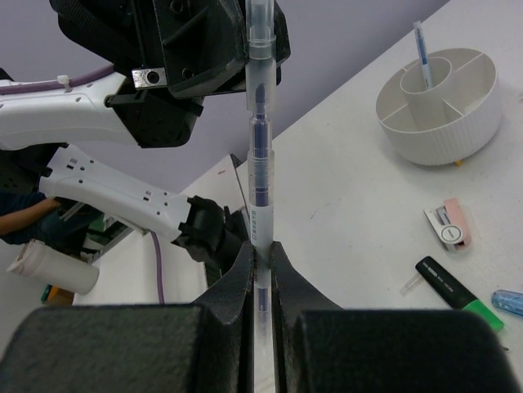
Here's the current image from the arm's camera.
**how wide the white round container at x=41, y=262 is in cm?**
That'd be about 8.1 centimetres.

